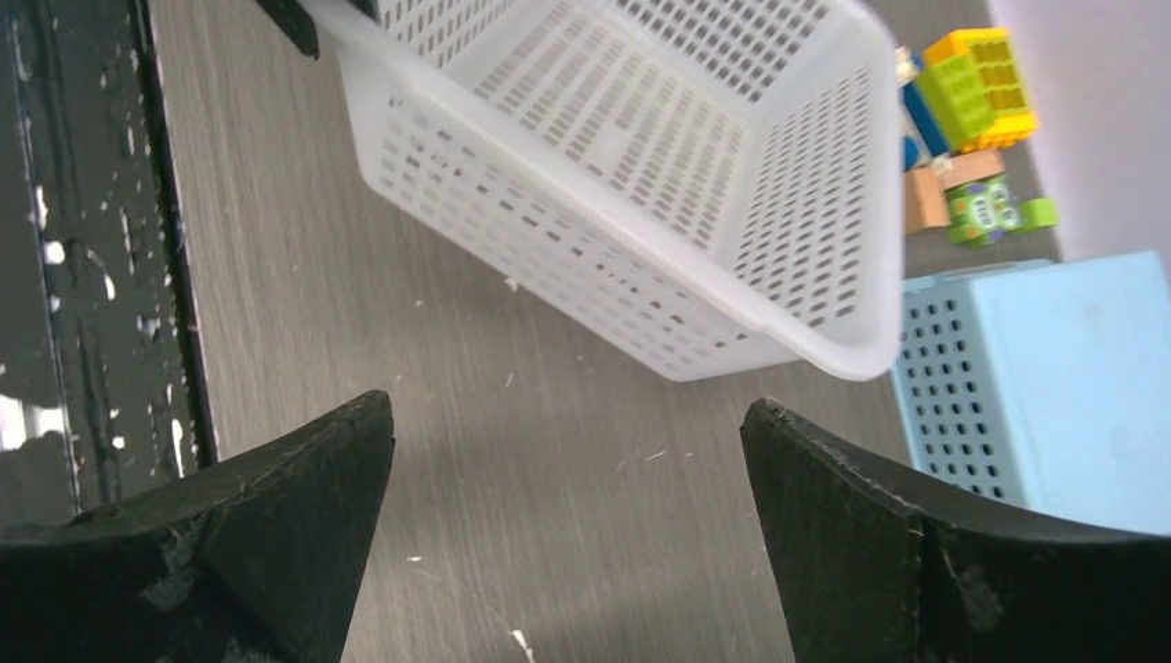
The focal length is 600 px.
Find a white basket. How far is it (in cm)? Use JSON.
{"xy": [640, 145], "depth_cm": 41.3}
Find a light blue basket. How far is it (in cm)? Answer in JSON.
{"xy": [1030, 373], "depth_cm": 40.7}
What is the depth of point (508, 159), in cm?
20.0
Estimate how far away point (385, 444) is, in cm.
14.5
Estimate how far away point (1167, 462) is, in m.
0.426
